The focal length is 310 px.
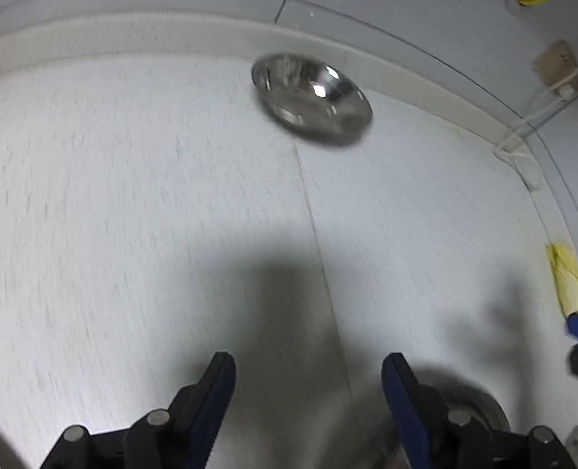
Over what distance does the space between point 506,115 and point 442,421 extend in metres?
0.560

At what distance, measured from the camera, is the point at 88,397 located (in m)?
0.116

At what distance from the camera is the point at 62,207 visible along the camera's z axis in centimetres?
15.6

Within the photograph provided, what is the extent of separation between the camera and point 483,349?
0.227 metres

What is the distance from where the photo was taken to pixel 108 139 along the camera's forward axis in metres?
0.189

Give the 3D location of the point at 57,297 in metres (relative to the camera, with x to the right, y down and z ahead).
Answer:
(-0.131, 0.030, 0.133)

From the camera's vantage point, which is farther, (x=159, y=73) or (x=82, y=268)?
(x=159, y=73)

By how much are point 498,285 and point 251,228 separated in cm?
27.3

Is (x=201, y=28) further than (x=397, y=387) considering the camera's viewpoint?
Yes

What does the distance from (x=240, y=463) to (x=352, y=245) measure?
0.164 metres

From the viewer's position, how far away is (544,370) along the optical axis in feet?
0.841

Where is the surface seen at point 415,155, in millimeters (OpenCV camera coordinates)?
(139, -93, 315)

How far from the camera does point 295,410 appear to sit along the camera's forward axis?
0.152 metres

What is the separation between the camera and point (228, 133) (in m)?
0.228

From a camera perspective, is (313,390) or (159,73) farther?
(159,73)

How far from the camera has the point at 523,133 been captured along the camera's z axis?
1.500 ft

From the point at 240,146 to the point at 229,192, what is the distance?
1.76 inches
